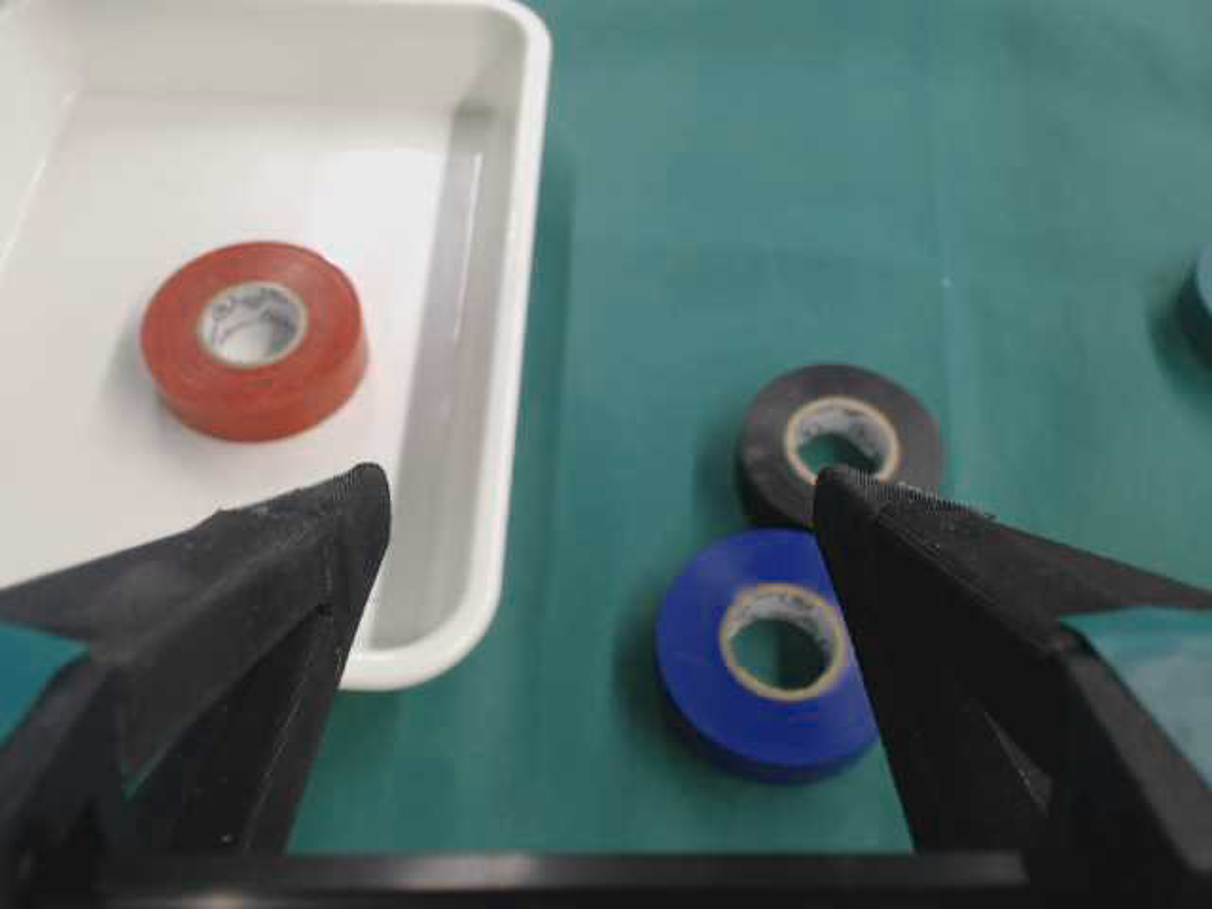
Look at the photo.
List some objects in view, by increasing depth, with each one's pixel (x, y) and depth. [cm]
- blue tape roll: [754, 730]; 34.3 cm
- black tape roll: [873, 413]; 40.5 cm
- red tape roll: [249, 341]; 43.2 cm
- white plastic tray: [398, 141]; 49.6 cm

